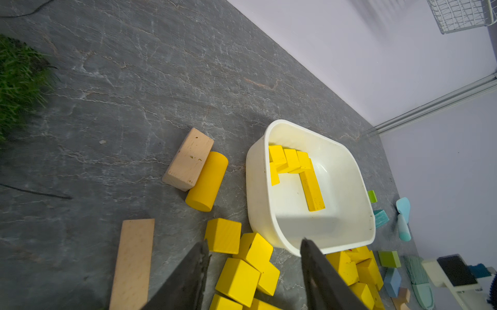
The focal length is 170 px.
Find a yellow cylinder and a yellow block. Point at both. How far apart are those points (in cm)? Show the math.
Yellow cylinder: at (201, 197), depth ≈ 18.2 cm
Yellow block: at (239, 278), depth ≈ 17.4 cm
Gap in the image plane ≈ 8.4 cm
Depth gap = 18.2 - 17.4 = 0.8 cm
Total distance = √(gap in the image plane² + depth gap²) = √(8.4² + 0.8²) = 8.4 cm
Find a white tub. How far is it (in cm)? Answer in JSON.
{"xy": [340, 228], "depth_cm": 33.6}
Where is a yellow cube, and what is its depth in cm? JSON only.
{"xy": [256, 249], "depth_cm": 19.5}
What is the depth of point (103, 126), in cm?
17.6
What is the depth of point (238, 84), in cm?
32.1
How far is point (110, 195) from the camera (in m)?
0.161
